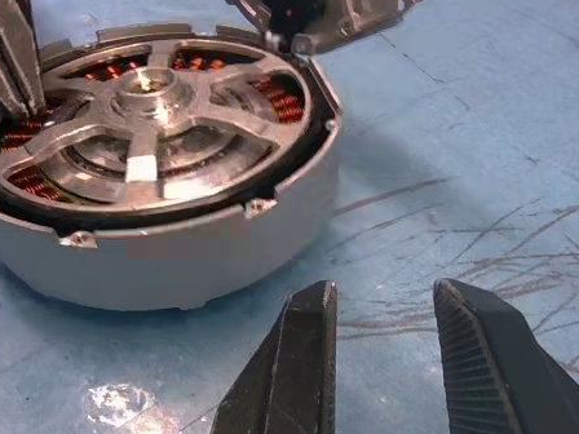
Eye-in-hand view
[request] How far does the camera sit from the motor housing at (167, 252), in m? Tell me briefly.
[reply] The range from the camera to the motor housing at (167, 252) is 0.109 metres.
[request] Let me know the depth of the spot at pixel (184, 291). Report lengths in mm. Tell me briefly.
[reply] The camera sees the spot at pixel (184, 291) at a depth of 118 millimetres.
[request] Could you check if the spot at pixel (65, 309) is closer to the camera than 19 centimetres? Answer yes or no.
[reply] yes
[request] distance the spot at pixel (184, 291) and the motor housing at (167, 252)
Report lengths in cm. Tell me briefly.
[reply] The spot at pixel (184, 291) and the motor housing at (167, 252) are 1.3 centimetres apart.
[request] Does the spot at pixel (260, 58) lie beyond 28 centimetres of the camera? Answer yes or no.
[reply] no
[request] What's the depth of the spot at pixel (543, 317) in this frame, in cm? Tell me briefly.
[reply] The spot at pixel (543, 317) has a depth from the camera of 13.4 centimetres.
